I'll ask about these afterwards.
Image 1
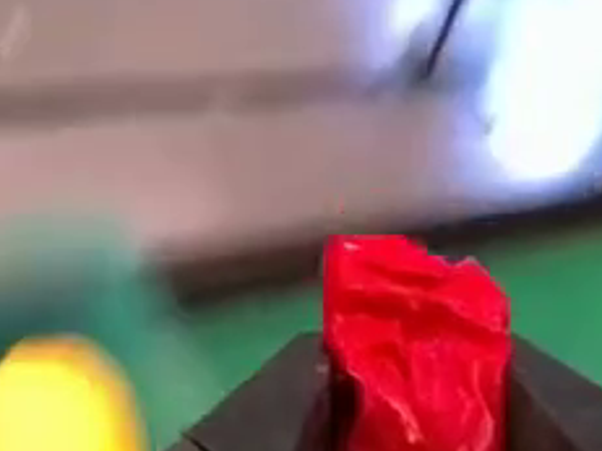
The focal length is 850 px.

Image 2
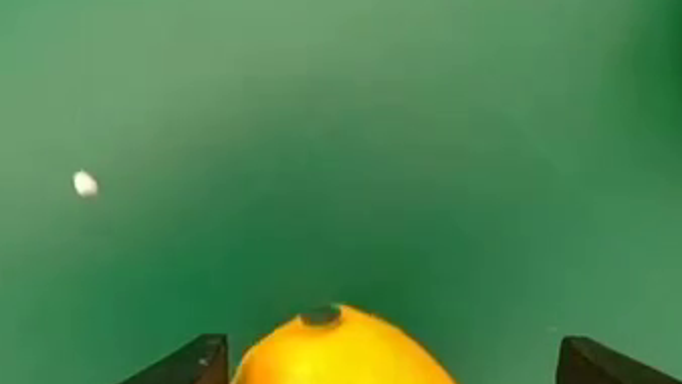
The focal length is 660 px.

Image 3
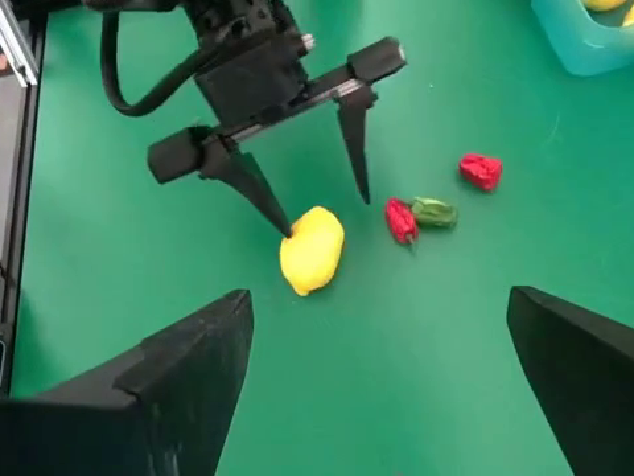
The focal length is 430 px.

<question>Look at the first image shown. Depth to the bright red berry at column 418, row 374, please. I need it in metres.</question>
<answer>It's 0.093 meters away.</answer>
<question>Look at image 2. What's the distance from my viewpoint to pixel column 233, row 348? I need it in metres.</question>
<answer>Depth: 0.142 meters.</answer>
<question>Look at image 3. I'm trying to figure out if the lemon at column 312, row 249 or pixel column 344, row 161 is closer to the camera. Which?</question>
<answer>The lemon at column 312, row 249, it seems.</answer>
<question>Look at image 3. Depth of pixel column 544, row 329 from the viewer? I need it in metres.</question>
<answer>Pixel column 544, row 329 sits about 0.088 meters away.</answer>
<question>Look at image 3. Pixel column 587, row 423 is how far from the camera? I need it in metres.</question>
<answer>Maybe 0.077 meters.</answer>
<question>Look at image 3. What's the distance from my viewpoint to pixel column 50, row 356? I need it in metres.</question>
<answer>0.379 meters from the camera.</answer>
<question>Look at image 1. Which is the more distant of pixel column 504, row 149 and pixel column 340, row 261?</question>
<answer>The farther one is pixel column 504, row 149.</answer>
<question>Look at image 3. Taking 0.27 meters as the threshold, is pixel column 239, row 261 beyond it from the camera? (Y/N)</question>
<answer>Y</answer>
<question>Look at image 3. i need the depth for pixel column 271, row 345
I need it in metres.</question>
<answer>0.354 meters.</answer>
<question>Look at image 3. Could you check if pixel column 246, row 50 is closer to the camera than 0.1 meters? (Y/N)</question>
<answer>N</answer>
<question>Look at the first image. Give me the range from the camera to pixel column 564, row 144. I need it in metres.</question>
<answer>Around 2.389 meters.</answer>
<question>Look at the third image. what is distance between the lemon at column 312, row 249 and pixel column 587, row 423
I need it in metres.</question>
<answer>About 0.270 meters.</answer>
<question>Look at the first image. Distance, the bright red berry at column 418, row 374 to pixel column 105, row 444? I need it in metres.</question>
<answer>0.156 meters or so.</answer>
